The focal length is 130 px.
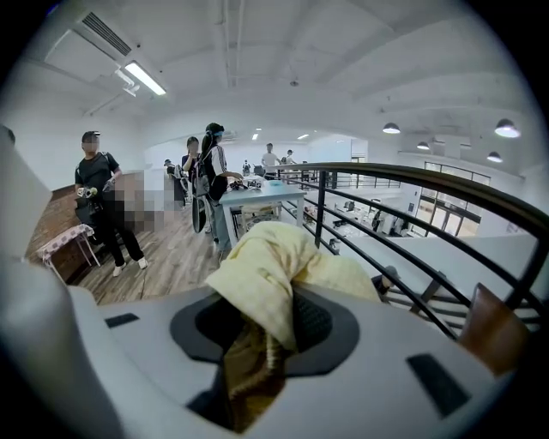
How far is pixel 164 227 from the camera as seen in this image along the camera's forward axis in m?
2.52

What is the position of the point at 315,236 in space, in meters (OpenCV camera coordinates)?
(0.534, 0.185, 1.367)

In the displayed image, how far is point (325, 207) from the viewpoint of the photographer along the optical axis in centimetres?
113.6

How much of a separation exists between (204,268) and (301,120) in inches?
170.07

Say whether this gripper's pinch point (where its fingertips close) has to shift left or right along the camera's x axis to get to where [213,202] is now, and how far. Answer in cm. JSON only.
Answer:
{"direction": "left", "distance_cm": 59.6}

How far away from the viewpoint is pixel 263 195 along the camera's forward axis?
1129mm

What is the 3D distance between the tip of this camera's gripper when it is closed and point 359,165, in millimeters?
890

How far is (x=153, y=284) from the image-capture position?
1073 mm

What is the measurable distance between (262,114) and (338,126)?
2.49 meters

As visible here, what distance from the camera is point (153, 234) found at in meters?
2.22

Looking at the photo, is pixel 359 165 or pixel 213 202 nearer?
pixel 359 165

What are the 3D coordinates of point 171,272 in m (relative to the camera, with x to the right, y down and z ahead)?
(-1.135, 0.629, 1.278)

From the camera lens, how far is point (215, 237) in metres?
1.76

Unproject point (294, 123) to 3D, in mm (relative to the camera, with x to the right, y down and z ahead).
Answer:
(819, -2822, 3235)

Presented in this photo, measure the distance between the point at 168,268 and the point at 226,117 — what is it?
3687 millimetres

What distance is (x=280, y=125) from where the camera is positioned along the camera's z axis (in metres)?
3.23

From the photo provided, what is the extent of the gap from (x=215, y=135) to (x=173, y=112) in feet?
9.79

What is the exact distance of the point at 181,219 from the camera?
2926 millimetres

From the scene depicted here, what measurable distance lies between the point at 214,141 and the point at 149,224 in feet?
10.28

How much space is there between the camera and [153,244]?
1836 millimetres

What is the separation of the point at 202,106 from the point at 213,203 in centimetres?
321.3
